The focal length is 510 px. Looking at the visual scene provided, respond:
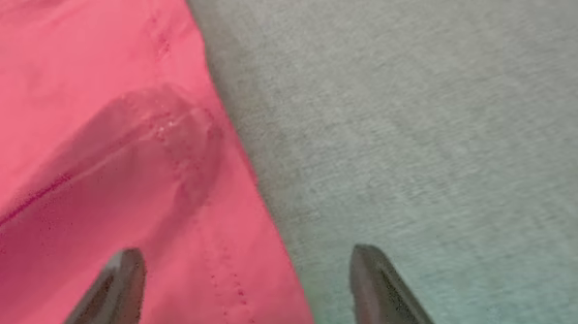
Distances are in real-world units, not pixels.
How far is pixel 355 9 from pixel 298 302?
0.461ft

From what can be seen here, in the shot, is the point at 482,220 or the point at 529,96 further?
the point at 529,96

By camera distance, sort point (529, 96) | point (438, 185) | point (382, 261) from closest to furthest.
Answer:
point (382, 261) → point (438, 185) → point (529, 96)

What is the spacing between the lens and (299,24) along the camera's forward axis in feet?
0.69

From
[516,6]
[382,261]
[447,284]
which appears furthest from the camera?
[516,6]

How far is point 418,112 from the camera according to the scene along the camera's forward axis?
168 millimetres

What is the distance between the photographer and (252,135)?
0.553 ft

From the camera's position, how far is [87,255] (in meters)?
0.12

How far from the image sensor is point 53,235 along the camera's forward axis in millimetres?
115

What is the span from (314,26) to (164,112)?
108mm

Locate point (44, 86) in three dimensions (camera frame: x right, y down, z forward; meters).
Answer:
(-0.095, -0.030, 0.194)

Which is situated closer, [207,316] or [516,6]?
[207,316]

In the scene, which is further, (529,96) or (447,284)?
(529,96)

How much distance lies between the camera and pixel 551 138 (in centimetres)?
15.5

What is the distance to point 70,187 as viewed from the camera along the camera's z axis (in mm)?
113

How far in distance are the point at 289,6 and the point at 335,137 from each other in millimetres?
83

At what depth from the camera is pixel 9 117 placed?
0.604 feet

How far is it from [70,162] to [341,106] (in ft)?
0.30

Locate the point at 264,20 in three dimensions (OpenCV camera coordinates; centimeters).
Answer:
(-1.1, -5.8, 21.7)

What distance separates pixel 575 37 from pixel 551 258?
3.66 inches

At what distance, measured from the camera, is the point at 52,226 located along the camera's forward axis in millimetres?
114

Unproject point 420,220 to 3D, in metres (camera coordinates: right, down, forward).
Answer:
(0.035, 0.016, 0.140)

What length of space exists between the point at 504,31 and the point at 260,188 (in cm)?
10.7
